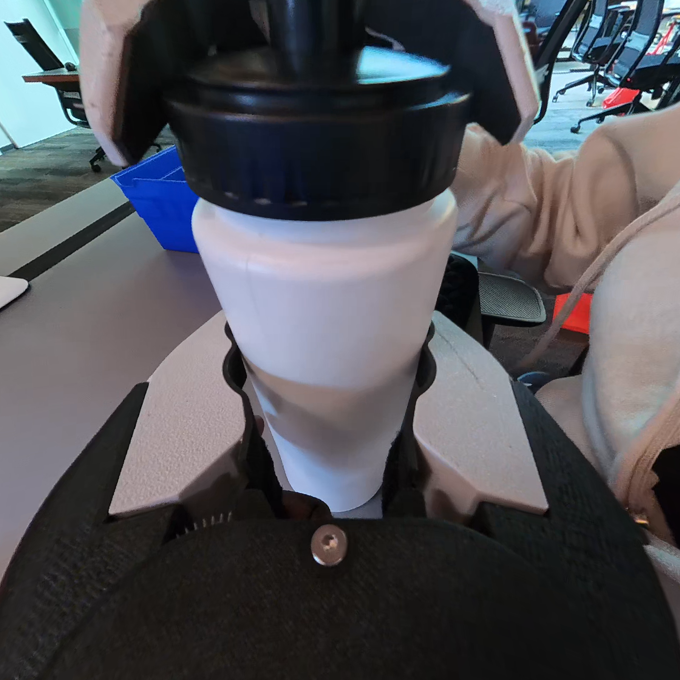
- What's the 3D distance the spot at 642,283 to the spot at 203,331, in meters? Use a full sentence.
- distance from the spot at 642,283 to the spot at 203,331 is roughly 0.226 meters
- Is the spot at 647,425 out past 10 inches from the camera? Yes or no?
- No
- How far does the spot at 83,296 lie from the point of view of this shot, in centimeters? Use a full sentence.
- The range from the camera to the spot at 83,296 is 36.6 centimeters.
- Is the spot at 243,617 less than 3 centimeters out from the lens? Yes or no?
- No
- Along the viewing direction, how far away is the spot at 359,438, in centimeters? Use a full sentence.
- From the viewpoint of this photo, the spot at 359,438 is 11.5 centimeters away.
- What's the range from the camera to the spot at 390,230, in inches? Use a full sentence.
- From the viewpoint of this photo, the spot at 390,230 is 2.4 inches away.
